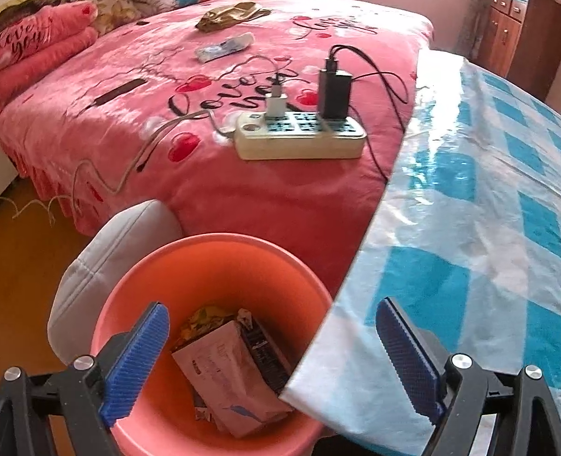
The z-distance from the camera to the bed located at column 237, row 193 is 35 centimetres.
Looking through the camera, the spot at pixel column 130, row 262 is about 32 centimetres away.
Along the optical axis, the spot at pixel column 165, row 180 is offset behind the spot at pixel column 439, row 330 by 26 centimetres.
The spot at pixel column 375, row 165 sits 34 centimetres from the camera.
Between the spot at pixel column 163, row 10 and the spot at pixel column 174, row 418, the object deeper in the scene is the spot at pixel column 163, row 10.
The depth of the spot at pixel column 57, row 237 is 82 centimetres.
